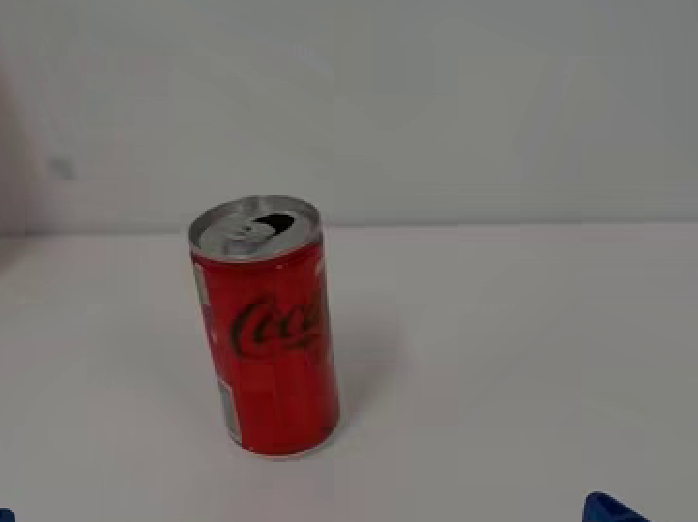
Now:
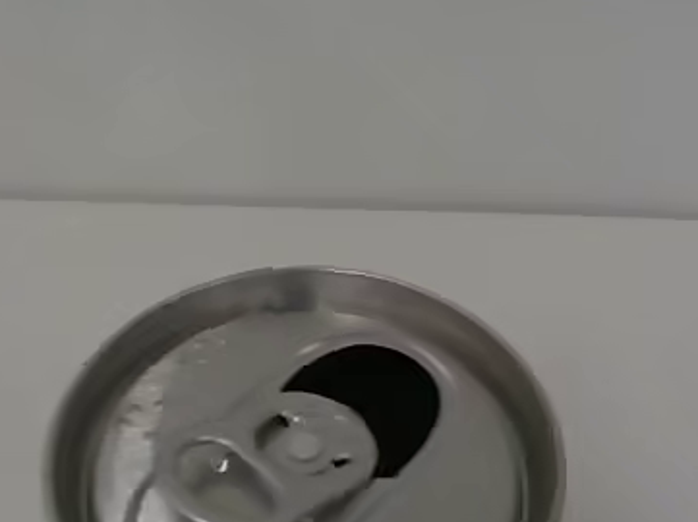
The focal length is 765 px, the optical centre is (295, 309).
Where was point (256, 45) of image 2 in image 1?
[286, 141]
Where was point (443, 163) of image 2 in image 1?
[396, 202]
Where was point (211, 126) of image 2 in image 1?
[263, 187]
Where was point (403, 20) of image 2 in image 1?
[363, 124]
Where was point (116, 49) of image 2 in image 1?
[212, 147]
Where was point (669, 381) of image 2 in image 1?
[501, 297]
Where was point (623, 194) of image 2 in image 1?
[502, 215]
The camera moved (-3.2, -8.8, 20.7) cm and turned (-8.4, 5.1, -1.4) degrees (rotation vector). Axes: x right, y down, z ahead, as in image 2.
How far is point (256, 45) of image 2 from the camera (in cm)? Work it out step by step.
In image 1: (286, 141)
Lens distortion: small
Without the rotation = (286, 141) rotated by (8.4, -5.1, 1.4) degrees = (221, 16)
Parallax in x = 221 − 256 = -35 px
Pixels from centre = 221 − 295 = -74 px
Depth = (focal length × move right − pixels from centre × move ahead) ÷ parallax = (765 × (-3.2) − (-74) × 20.7) ÷ (-35) = (-2448 − (-1531.8)) ÷ (-35) = -916.2 ÷ (-35) = 26.2 cm
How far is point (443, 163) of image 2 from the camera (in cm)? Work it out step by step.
In image 1: (396, 202)
Lens distortion: small
Without the rotation = (396, 202) rotated by (8.4, -5.1, 1.4) degrees = (333, 87)
Parallax in x = 333 − 443 = -110 px
Pixels from centre = 333 − 295 = 38 px
Depth = (focal length × move right − pixels from centre × move ahead) ÷ parallax = (765 × (-3.2) − 38 × 20.7) ÷ (-110) = (-2448 − 786.6) ÷ (-110) = -3234.6 ÷ (-110) = 29.4 cm
